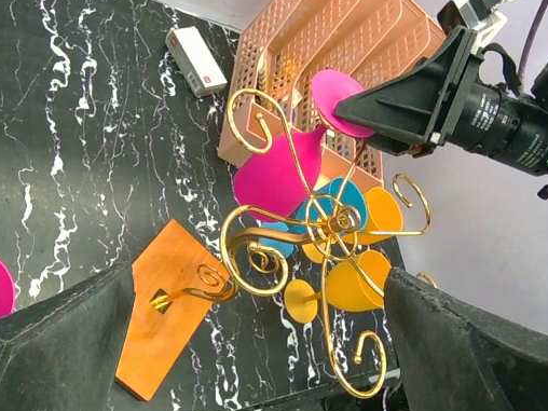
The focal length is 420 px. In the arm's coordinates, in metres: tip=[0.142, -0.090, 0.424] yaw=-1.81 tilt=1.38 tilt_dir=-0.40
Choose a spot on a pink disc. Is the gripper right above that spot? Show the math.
Pink disc: pixel (332, 86)
Going straight down, the gripper lands at: (18, 372)
Offset right in the image ≈ 0.141 m
Offset up in the image ≈ 0.227 m
Image right, in the arm's axes = (cos(yaw), sin(yaw)) = (cos(-1.81), sin(-1.81)) = (-0.237, -0.972)
Image up, in the arm's axes = (-sin(yaw), cos(yaw)) = (0.972, -0.237)
Move = offset right * image right + offset up * image up = 0.141 * (-0.237, -0.972) + 0.227 * (0.972, -0.237) = (0.187, -0.191) m
Target = tip + move = (0.142, -0.090) + (0.187, -0.191) = (0.329, -0.281) m
Length of the move = sqrt(0.187^2 + (-0.191)^2) = 0.267 m
Lined up (within 0.02 m)? 0.267 >= 0.02, so no
